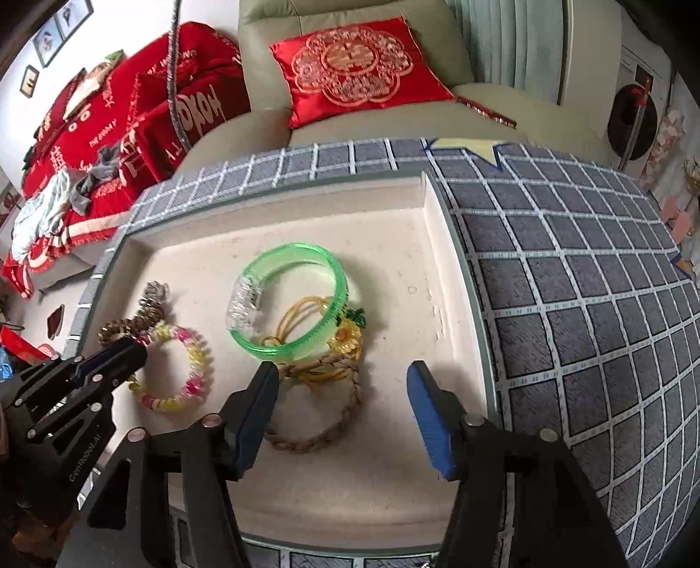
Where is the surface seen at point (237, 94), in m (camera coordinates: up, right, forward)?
(0.825, -0.469, 0.888)

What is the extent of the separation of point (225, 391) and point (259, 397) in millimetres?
70

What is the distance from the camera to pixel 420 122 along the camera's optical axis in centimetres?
46.5

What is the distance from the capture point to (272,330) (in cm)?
15.7

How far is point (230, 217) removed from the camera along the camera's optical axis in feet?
0.662

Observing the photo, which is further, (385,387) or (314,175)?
(314,175)

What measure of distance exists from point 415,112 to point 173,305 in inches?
22.48

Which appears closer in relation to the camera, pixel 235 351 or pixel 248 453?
pixel 248 453

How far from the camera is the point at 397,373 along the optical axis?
5.29 inches

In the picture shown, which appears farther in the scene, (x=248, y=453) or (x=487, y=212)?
(x=487, y=212)

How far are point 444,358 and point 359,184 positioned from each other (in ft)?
0.413

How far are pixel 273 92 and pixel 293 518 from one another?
3.178ft

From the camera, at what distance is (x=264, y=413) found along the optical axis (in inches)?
3.44

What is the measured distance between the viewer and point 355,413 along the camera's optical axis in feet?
0.409

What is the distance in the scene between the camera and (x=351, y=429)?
0.398 feet

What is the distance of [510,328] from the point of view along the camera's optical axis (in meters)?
0.139

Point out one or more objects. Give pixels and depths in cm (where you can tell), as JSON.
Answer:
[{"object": "green bangle", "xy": [300, 347]}, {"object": "yellow sunflower hair tie", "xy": [346, 340]}, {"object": "grey grid-patterned cloth", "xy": [569, 307], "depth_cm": 13.8}]

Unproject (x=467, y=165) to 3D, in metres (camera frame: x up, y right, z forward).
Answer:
(0.115, 0.114, 0.228)
